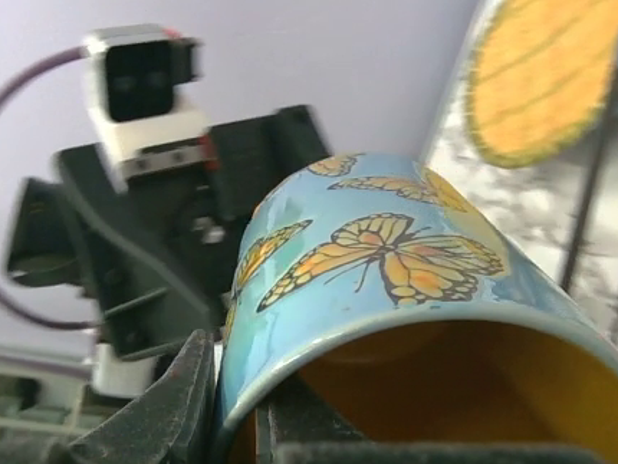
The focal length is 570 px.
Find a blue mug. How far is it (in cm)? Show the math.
Location: (380, 292)
Edges: (218, 386), (595, 329)
Span in the image = √((595 − 218)² + (386 − 329)²) = 381 px
Physical span ≈ 6.7 cm
Distance = focal length × physical span / span in the image = 570 × 6.7 / 381 = 10.0 cm
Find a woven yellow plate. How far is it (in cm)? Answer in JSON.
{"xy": [542, 62], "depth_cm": 44.2}
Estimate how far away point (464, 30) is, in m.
0.69
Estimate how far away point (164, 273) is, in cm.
21.9
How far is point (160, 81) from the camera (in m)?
0.29
